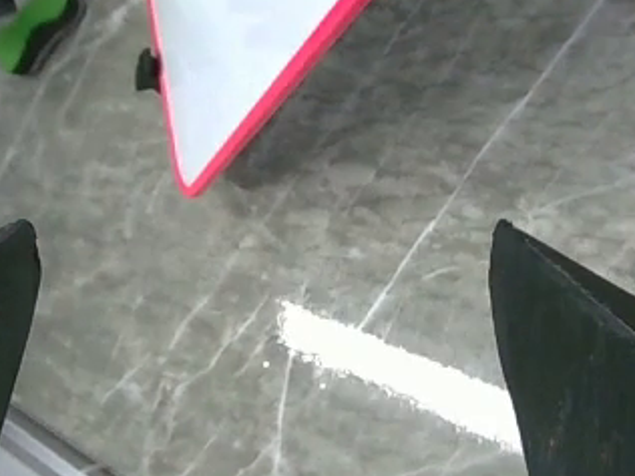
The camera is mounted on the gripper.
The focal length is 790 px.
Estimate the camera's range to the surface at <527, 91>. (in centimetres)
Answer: 35.8 cm
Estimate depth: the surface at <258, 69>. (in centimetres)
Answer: 29.7 cm
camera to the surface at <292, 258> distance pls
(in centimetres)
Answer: 42.0 cm
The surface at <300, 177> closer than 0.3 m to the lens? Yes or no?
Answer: no
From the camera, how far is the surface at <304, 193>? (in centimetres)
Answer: 41.8 cm
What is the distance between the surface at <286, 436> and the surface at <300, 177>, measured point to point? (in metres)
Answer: 0.134 m
